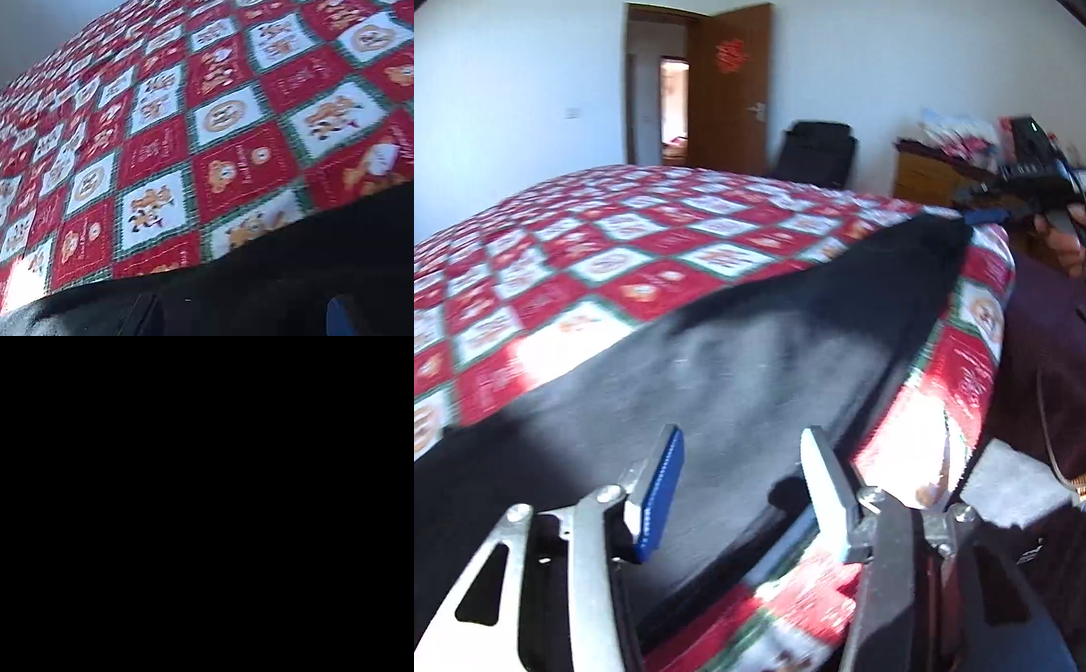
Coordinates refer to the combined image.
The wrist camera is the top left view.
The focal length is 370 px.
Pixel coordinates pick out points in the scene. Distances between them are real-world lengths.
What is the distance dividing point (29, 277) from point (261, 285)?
32.2 cm

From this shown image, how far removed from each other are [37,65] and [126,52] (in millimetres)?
892

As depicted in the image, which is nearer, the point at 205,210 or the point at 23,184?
the point at 205,210

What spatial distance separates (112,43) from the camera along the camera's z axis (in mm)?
925

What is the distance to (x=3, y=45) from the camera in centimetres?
224.7

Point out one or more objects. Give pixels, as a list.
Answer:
- pants (389,246)

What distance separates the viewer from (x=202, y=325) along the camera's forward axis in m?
0.215

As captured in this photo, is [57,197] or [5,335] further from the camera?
[57,197]

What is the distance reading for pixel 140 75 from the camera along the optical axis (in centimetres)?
60.9

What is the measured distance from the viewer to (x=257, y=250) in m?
0.226

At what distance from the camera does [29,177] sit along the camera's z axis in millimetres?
610

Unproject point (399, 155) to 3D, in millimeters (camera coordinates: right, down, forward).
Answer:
(132, -11, 229)

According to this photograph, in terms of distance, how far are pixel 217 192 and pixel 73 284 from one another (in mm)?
176

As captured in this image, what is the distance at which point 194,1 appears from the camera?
0.806 meters

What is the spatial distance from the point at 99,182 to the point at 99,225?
0.250ft

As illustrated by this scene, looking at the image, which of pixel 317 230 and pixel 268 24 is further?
pixel 268 24

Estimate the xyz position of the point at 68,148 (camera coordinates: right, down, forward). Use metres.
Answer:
(-0.232, -0.037, 0.588)

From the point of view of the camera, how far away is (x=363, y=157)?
0.250 m
